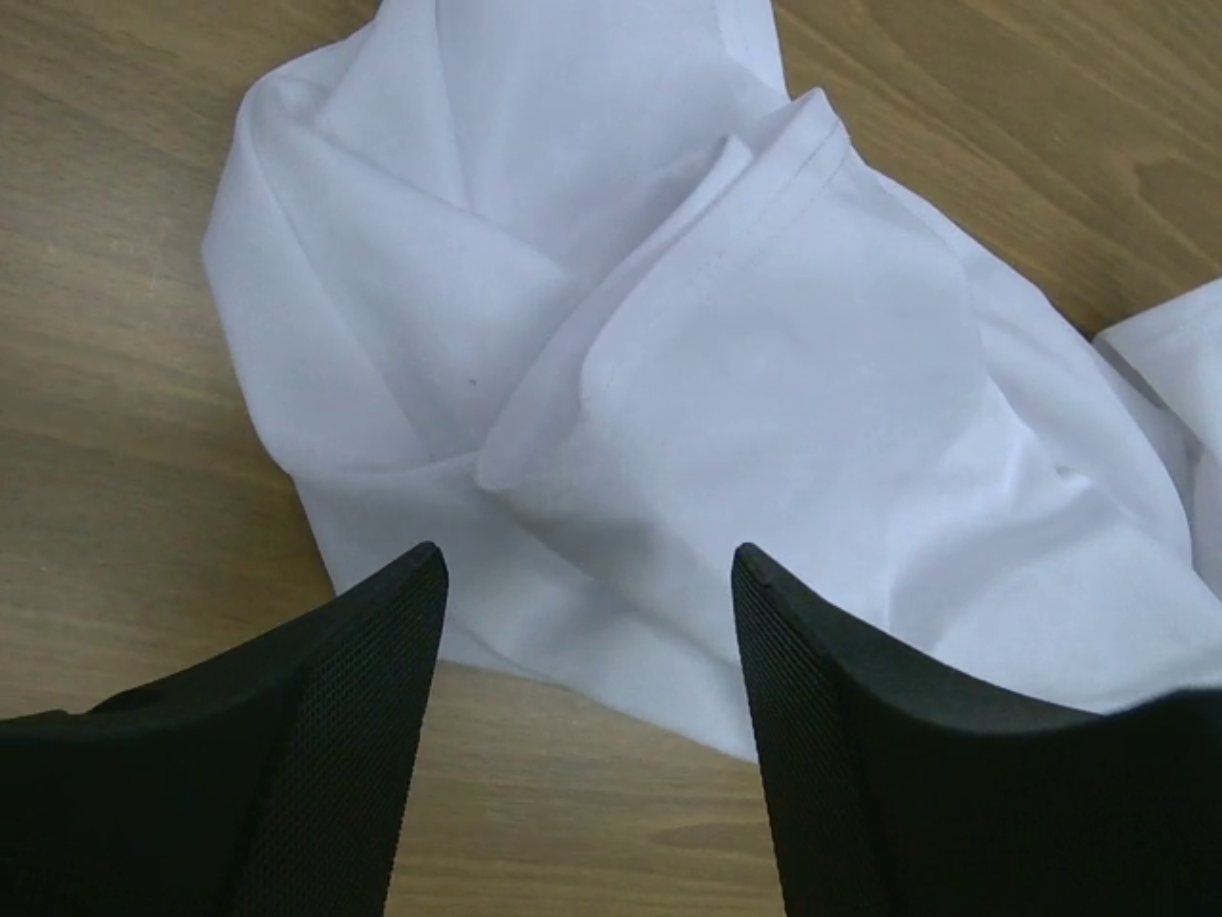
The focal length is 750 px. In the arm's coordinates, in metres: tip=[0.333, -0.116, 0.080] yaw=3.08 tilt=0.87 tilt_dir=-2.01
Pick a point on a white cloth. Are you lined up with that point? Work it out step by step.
White cloth: at (791, 342)
Going straight down, the gripper lands at: (525, 530)
Error right in the picture: about 0.065 m
Error up in the picture: about 0.046 m
Picture right, in the arm's axes = (cos(yaw), sin(yaw)) = (cos(3.08), sin(3.08)) = (-0.998, 0.062)
Picture up, in the arm's axes = (-sin(yaw), cos(yaw)) = (-0.062, -0.998)
Move = error right * picture right + error up * picture up = 0.065 * (-0.998, 0.062) + 0.046 * (-0.062, -0.998) = (-0.068, -0.042) m
Goal = tip + move = (0.333, -0.116) + (-0.068, -0.042) = (0.265, -0.158) m
Length of the move = sqrt((-0.068)^2 + (-0.042)^2) = 0.080 m
Lined up (within 0.02 m)? 0.080 >= 0.02, so no
